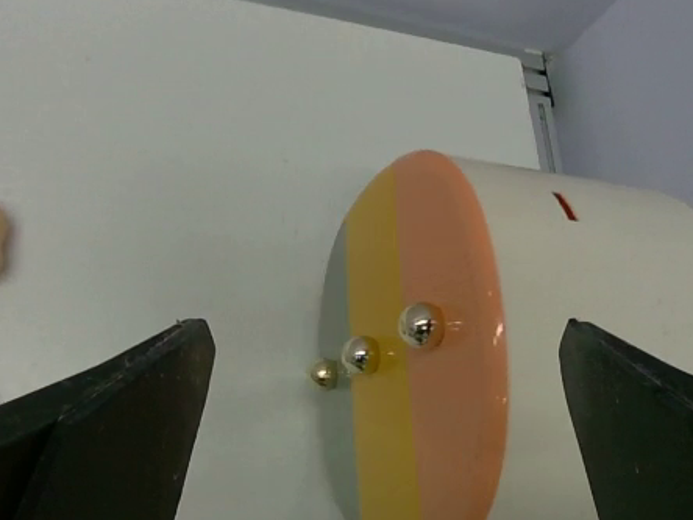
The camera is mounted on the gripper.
- The spot at pixel (406,208) is how far from the camera (inches)?
- 12.8 inches
- How far away does the spot at pixel (262,320) sit from the point where this was shot (inches)?
- 19.0 inches
- Using depth, how far is the spot at pixel (484,192) from the spot at pixel (308,350) (inches)?
- 9.5 inches
- From the spot at pixel (406,208), how far is the spot at pixel (262,320) (inches)?
- 7.8 inches
- What depth does the camera see the spot at pixel (214,269) at (inches)?
- 19.1 inches
- Looking at this photo, what's the depth of the spot at pixel (397,47) (inches)?
- 24.5 inches
- What's the length of the vector from the spot at pixel (214,269) to the spot at pixel (575,152) (inches)?
- 16.5 inches
- Depth to the spot at pixel (575,152), please. (in inches)
- 26.2 inches
